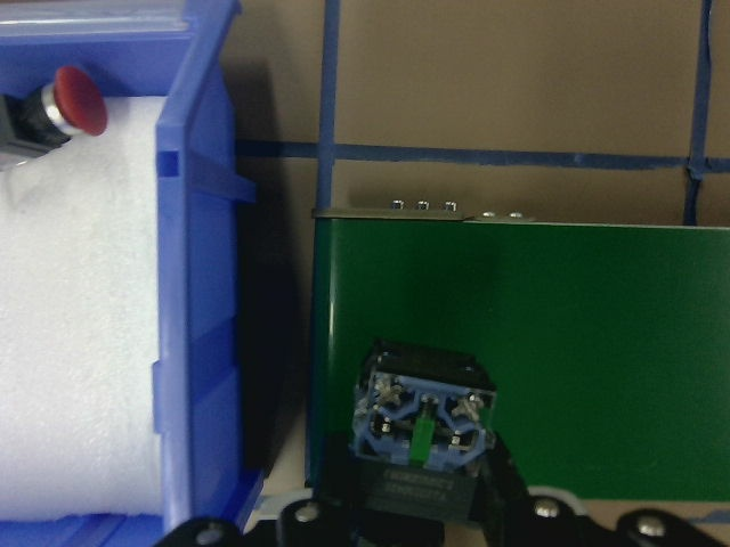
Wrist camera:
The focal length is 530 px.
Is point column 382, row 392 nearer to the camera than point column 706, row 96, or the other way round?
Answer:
I'd say point column 382, row 392.
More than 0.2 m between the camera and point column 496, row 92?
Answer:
yes
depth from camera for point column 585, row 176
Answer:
Around 0.35 m.
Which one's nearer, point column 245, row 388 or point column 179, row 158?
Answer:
Looks like point column 179, row 158.
